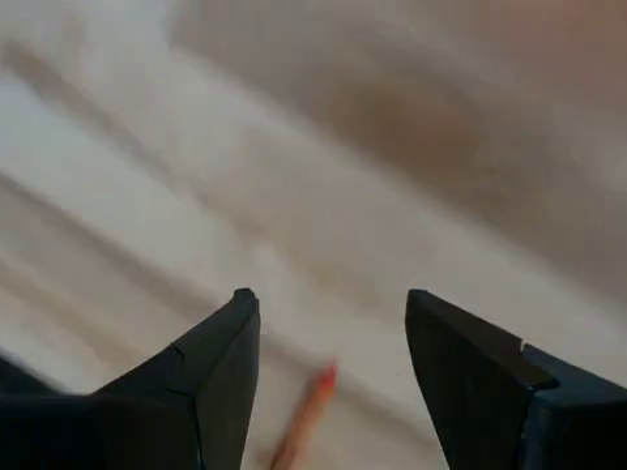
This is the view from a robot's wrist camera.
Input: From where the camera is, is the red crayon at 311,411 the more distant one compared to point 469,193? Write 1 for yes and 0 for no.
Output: 1
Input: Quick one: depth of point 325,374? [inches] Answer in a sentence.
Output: The z-distance from the camera to point 325,374 is 7.8 inches.
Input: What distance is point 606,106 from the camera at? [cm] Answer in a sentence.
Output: The depth of point 606,106 is 15.1 centimetres.
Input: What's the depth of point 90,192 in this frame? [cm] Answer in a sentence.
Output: Point 90,192 appears at a camera distance of 18.5 centimetres.
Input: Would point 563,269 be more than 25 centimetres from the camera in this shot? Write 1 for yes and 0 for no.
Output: 0
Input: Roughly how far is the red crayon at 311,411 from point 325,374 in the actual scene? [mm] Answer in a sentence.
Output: The segment joining the red crayon at 311,411 and point 325,374 has a length of 23 millimetres.
